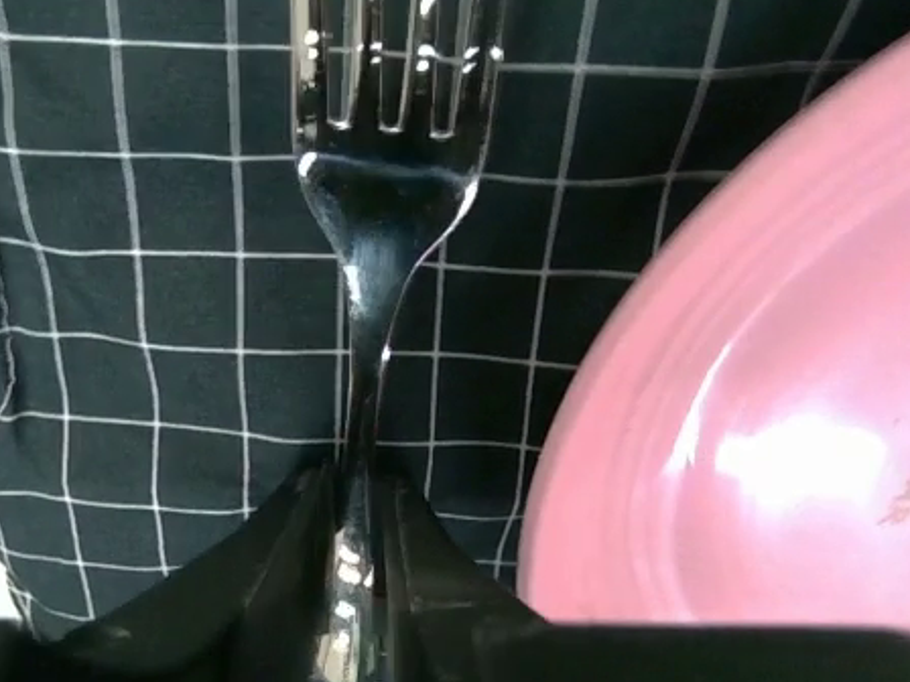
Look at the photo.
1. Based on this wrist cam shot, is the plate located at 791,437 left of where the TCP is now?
No
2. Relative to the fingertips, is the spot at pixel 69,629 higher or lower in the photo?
Lower
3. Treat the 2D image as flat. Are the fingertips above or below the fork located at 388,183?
Below
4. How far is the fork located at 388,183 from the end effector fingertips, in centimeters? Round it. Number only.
6
